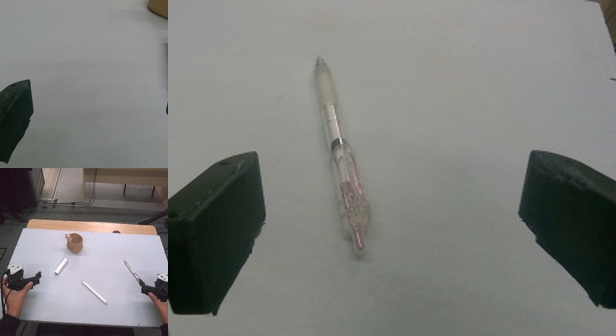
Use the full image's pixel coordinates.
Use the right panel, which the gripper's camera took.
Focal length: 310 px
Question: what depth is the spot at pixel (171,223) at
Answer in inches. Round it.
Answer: Depth: 2 inches.

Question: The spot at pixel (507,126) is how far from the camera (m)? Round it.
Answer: Close to 0.21 metres.

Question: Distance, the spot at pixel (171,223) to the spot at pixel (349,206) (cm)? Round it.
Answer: 10 centimetres or so.

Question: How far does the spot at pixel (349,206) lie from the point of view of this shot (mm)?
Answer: It's 159 millimetres away.

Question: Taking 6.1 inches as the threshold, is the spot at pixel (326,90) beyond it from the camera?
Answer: yes

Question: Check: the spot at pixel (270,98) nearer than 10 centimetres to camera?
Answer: no

